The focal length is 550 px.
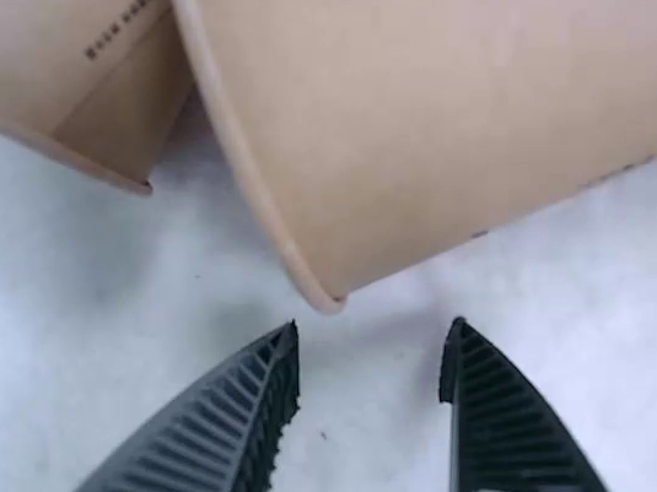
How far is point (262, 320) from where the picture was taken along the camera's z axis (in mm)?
141

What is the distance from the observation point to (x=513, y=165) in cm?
7.7

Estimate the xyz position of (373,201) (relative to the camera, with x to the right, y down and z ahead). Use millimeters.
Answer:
(6, -6, 76)

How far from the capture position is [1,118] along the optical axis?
85mm

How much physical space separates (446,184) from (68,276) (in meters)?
0.121

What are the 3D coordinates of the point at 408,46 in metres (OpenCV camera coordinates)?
(0.010, -0.025, 0.069)

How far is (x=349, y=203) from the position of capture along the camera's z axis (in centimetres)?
7.6

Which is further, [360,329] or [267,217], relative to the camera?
[360,329]

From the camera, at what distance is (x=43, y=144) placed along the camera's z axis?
0.091 metres

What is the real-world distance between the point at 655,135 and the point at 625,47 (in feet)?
0.051

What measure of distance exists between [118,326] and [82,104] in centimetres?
7.4

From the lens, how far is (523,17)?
0.068 m

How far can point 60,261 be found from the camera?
158mm

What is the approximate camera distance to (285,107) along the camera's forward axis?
0.069 meters

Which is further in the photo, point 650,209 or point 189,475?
point 650,209

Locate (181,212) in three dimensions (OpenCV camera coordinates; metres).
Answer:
(-0.039, -0.009, 0.148)

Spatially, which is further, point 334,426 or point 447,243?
point 334,426

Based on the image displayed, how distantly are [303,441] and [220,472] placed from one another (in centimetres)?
5.7

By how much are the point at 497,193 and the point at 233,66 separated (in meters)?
0.041

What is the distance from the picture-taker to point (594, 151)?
0.078 m

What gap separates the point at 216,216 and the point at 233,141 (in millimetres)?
79
